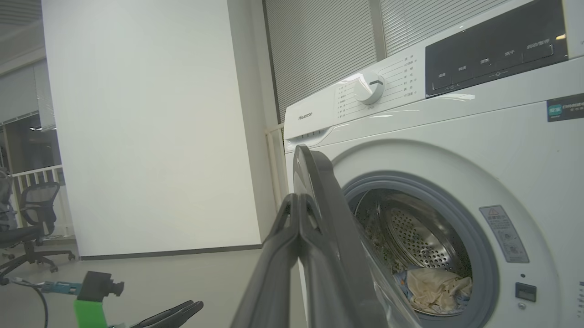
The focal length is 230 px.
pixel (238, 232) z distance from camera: 1.7 m
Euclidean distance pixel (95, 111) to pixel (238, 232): 1.5 m
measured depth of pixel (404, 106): 0.4 m
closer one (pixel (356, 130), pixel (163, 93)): pixel (356, 130)
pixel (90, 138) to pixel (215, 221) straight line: 1.2 m
